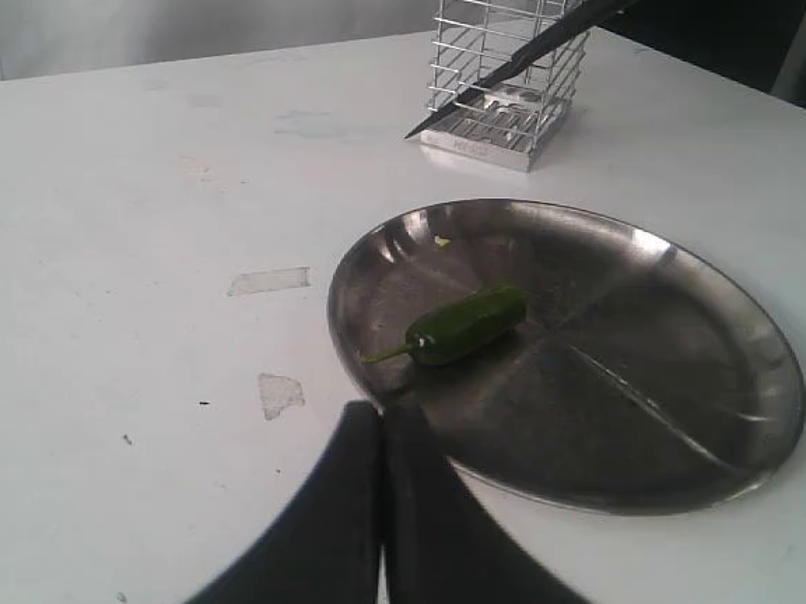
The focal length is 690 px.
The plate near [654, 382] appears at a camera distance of 36.5 centimeters.
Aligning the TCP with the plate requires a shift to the right.
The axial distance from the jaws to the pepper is 22.5 centimeters.
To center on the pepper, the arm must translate right.
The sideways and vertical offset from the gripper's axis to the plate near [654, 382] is 14.6 centimeters to the right and 11.3 centimeters down.
